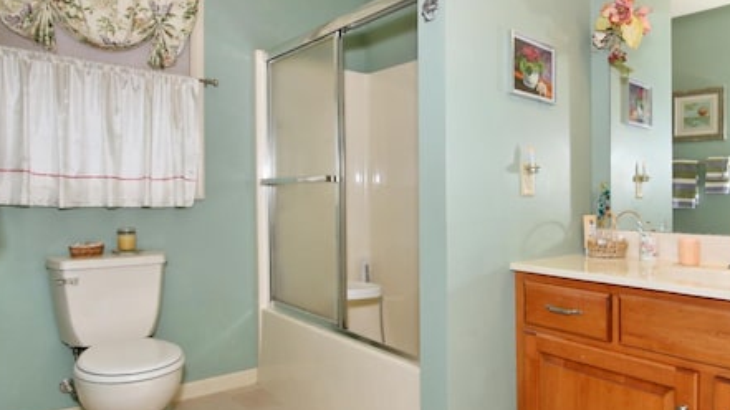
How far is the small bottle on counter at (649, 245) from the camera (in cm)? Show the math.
Edge pixels: (647, 224), (648, 260)
True size ≈ 14.3 cm
Size in the image = √((648 − 647)² + (260 − 224)²) = 36 px
Focal length ≈ 490 px
Distance = focal length × true size / size in the image = 490 × 14.3 / 36 = 194.6 cm
